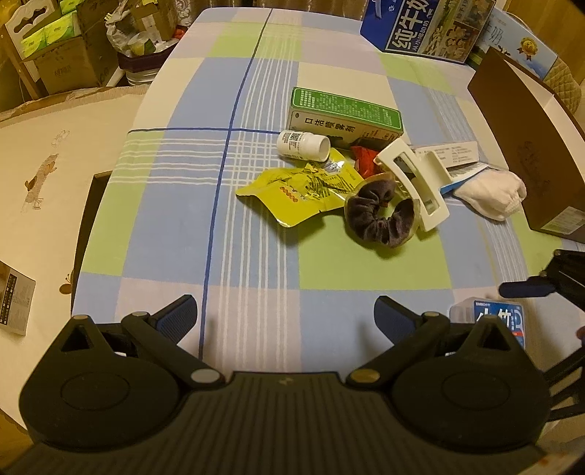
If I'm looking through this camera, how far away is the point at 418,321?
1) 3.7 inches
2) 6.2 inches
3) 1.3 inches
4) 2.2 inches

1

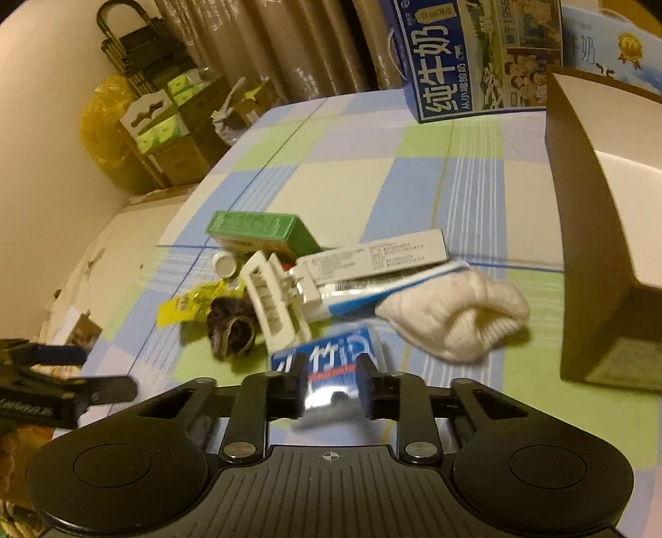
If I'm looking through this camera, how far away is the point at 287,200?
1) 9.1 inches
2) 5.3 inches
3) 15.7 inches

3

